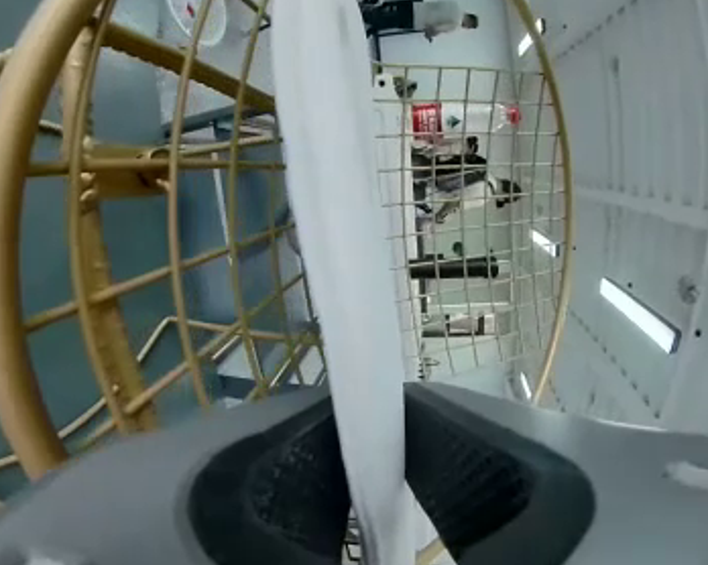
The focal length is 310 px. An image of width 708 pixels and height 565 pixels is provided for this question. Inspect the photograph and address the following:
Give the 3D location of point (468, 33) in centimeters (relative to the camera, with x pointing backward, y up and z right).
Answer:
(-420.6, 443.7, 203.8)

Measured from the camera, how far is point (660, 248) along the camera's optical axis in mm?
1880

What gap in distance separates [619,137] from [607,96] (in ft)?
1.622

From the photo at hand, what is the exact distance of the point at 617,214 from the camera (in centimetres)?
249.3

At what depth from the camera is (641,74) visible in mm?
1628

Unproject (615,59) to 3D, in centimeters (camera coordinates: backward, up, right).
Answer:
(-191.6, 210.5, 255.6)

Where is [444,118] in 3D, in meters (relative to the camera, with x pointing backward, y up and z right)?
(-0.443, 0.266, 0.147)

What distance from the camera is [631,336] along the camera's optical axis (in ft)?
7.736

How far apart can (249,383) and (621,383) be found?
353.8cm

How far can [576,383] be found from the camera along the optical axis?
3568 mm

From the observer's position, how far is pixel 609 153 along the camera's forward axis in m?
2.428

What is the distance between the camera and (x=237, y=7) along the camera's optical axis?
1.084 m

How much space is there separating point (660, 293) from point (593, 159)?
5.815 ft

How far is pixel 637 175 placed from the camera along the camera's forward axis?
2.041 m

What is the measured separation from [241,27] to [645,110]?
3.132 meters

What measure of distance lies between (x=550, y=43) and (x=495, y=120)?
474.7cm

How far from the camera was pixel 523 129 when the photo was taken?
435.8cm
